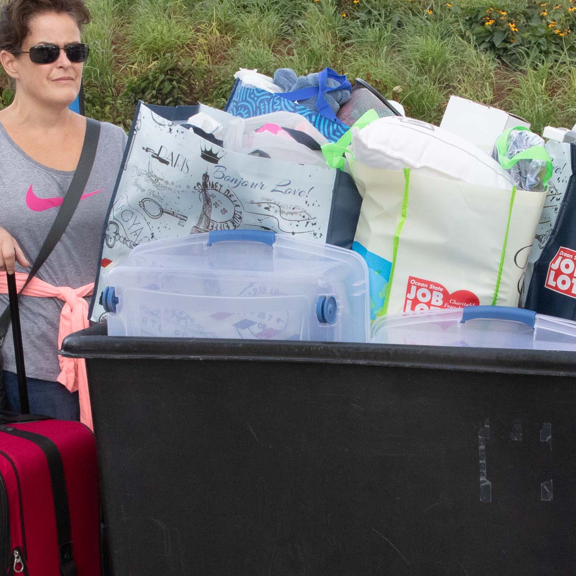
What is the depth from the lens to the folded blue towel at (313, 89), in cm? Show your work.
Edges: (278, 69), (346, 100)
Physical span across the view ~ 18.5 cm
Apparent span = sqrt((346 - 278)**2 + (100 - 69)**2) = 75 px
Focal length ~ 1090 px
Distance = focal length * physical span / apparent span = 1090 * 18.5 / 75 = 268.9 cm
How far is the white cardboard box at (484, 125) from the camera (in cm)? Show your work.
Edges: (452, 95), (530, 127)
Physical span across the view ~ 18.5 cm
Apparent span = sqrt((530 - 452)**2 + (127 - 95)**2) = 84 px
Distance = focal length * physical span / apparent span = 1090 * 18.5 / 84 = 240.1 cm
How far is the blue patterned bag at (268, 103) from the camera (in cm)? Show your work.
Edges: (229, 95), (343, 134)
Physical span across the view ~ 28.4 cm
Apparent span = sqrt((343 - 229)**2 + (134 - 95)**2) = 120 px
Distance = focal length * physical span / apparent span = 1090 * 28.4 / 120 = 258.0 cm
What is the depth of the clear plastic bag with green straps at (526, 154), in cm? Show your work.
Edges: (522, 125), (522, 190)
Physical span across the view ~ 12.6 cm
Apparent span = 190 - 125 = 65 px
Distance = focal length * physical span / apparent span = 1090 * 12.6 / 65 = 211.3 cm
